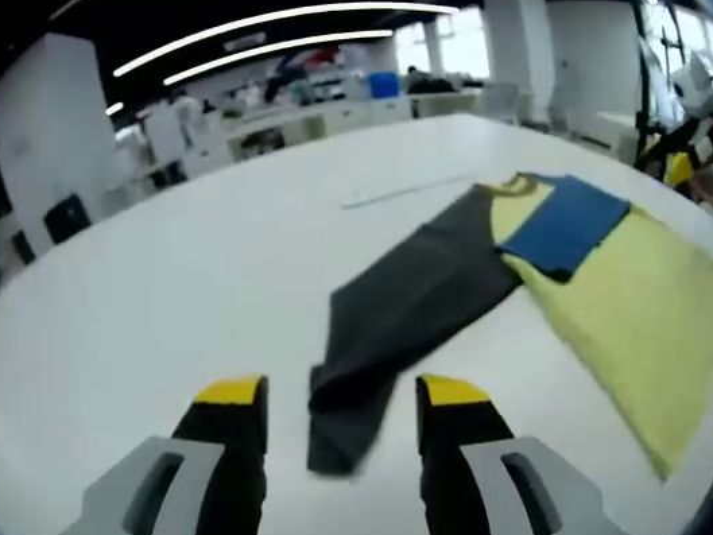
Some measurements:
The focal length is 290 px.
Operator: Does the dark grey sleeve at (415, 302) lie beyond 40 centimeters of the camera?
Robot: Nope
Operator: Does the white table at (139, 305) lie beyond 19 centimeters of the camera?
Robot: Yep
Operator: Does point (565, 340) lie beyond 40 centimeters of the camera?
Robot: Nope
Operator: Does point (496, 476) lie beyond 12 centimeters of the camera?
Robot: Nope
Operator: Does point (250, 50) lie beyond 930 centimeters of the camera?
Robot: Nope
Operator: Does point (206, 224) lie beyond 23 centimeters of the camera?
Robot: Yep
